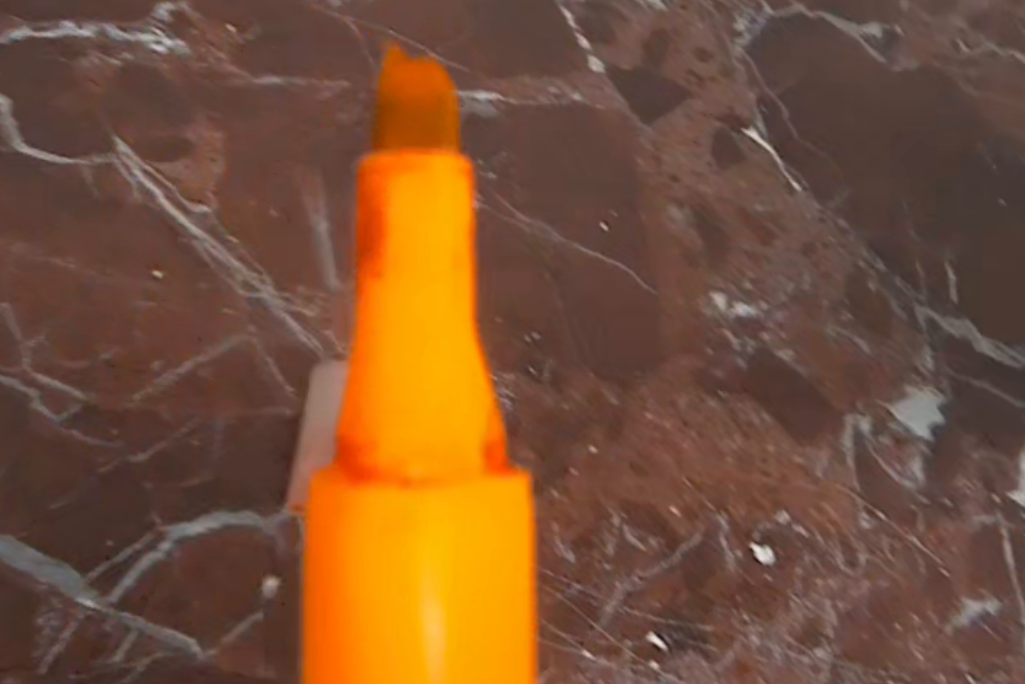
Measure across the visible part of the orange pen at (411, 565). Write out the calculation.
True size ≈ 1.4 cm
Opposite edges: (304, 565), (535, 565)
Size in pixels = 535 − 304 = 231 px
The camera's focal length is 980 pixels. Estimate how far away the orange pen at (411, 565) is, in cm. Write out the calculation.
Distance = focal length × true size ÷ size in pixels = 980 × 1.4 ÷ 231 = 5.9 cm
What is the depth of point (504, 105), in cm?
32.9
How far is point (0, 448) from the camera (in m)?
0.240
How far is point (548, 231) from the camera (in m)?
0.309
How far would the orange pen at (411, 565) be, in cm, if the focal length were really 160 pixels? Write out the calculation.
Distance = focal length × true size ÷ size in pixels = 160 × 1.4 ÷ 231 = 1.0 cm
